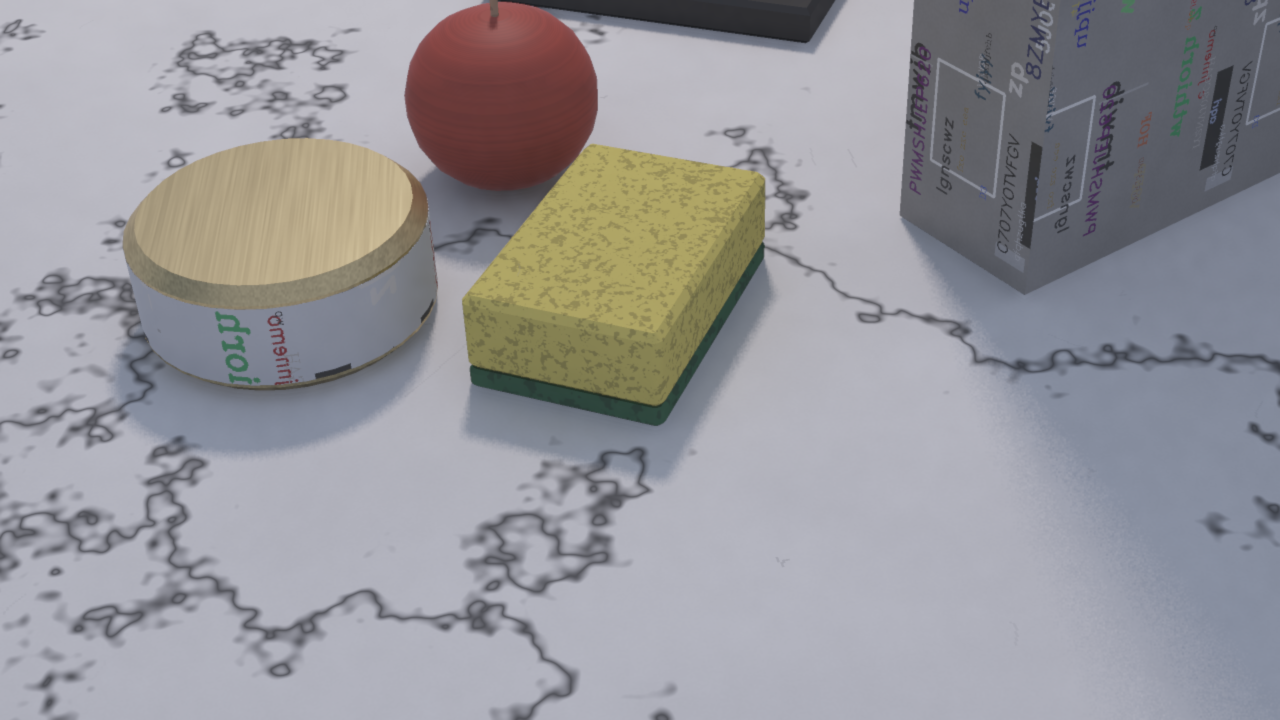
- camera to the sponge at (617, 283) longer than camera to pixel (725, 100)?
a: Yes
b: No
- b: No
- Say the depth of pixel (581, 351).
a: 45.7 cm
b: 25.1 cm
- a: 45.7 cm
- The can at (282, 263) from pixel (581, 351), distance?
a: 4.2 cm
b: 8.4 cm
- b: 8.4 cm
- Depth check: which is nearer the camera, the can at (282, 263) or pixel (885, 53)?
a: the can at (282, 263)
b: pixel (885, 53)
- a: the can at (282, 263)
